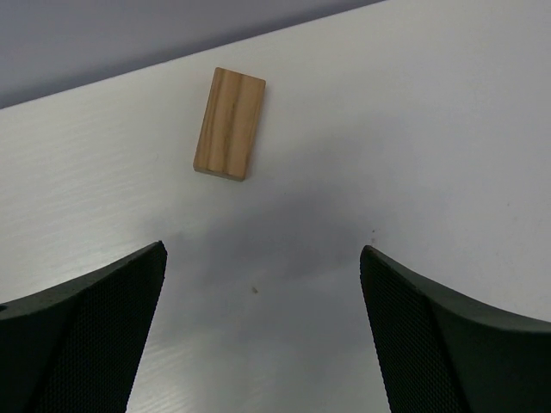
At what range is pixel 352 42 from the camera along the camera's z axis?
0.223 metres

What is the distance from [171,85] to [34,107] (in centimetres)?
7.8

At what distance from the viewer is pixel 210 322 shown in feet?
0.641

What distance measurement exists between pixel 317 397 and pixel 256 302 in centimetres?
6.9

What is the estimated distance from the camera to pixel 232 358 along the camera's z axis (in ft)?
0.644

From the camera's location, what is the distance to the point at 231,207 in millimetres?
202

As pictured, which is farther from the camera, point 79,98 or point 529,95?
point 529,95

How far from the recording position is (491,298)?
227 mm

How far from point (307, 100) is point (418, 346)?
0.167 meters

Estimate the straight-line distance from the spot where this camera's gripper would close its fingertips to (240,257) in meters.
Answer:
0.055

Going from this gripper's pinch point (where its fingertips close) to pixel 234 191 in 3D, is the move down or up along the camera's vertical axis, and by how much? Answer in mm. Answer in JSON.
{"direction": "up", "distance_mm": 28}

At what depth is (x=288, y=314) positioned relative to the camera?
0.203 m

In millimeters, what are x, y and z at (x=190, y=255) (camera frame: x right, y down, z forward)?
(-49, 28, 196)

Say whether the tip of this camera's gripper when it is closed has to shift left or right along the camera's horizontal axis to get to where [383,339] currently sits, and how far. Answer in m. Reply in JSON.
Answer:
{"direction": "right", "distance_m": 0.043}

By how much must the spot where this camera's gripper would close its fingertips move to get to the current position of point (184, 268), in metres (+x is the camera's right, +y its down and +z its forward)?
(-0.046, 0.017, 0.046)

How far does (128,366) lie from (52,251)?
0.108 meters

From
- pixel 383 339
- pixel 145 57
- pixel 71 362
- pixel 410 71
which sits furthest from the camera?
pixel 410 71

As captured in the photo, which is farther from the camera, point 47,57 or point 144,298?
point 47,57

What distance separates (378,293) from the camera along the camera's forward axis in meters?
0.119

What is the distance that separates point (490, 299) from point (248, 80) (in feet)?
0.701

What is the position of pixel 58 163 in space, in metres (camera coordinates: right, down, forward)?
(-0.122, -0.026, 0.189)

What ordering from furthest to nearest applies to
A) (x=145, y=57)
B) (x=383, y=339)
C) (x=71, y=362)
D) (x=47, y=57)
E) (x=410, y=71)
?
(x=410, y=71) → (x=145, y=57) → (x=47, y=57) → (x=383, y=339) → (x=71, y=362)

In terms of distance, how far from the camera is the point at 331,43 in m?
0.221

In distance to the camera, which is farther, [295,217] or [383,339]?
[295,217]

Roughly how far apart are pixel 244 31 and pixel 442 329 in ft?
0.682

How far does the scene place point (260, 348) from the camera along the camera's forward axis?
19.9 cm

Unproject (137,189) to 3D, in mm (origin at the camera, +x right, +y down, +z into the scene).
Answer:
(-79, -11, 194)
